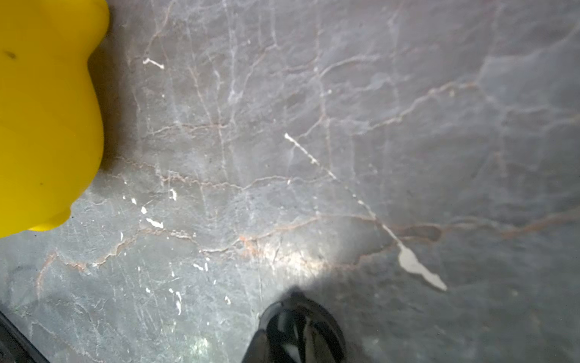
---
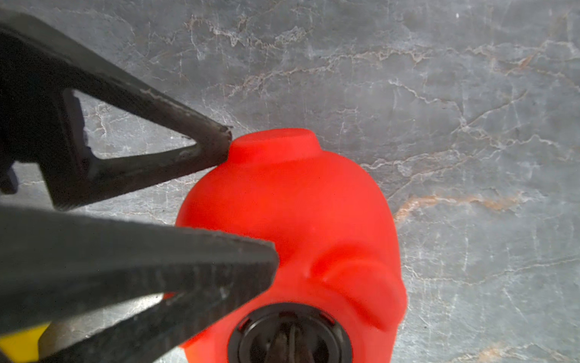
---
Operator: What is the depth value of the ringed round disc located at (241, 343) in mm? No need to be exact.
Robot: 86 millimeters
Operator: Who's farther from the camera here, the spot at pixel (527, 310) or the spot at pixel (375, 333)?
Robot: the spot at pixel (527, 310)
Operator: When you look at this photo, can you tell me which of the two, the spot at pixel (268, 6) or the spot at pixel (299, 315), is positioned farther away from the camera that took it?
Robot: the spot at pixel (268, 6)
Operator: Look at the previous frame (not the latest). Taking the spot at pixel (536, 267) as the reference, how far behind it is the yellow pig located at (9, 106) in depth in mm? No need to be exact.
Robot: 25 millimeters
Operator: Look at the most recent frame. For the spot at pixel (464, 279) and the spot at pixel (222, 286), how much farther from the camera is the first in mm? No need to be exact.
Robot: 116 millimeters
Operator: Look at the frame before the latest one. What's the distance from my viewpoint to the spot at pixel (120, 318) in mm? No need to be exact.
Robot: 164 millimeters
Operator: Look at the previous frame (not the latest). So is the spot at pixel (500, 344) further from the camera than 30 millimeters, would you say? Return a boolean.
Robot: true
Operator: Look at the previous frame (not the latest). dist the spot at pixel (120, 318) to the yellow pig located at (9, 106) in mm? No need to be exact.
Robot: 134 millimeters
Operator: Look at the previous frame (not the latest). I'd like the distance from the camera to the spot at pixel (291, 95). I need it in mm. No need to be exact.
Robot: 90 millimeters
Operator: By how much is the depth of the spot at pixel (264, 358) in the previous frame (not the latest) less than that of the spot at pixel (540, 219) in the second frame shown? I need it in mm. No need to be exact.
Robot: 100 millimeters
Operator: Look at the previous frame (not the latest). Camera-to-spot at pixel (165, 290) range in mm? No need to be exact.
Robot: 137 millimeters
